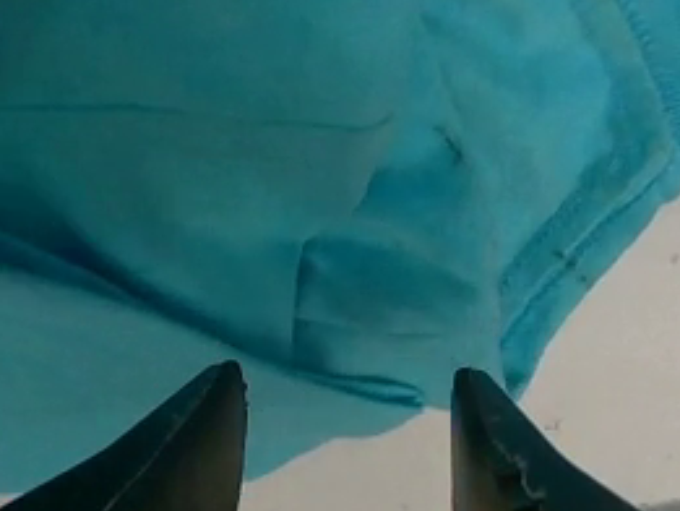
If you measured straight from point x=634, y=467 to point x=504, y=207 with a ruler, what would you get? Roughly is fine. 13 centimeters
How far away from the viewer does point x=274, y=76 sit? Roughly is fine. 15 centimeters
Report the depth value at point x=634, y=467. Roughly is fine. 28 centimeters
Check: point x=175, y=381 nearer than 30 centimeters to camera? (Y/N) Y
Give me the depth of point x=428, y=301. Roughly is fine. 18 centimeters
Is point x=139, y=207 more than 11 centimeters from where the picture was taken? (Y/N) Y
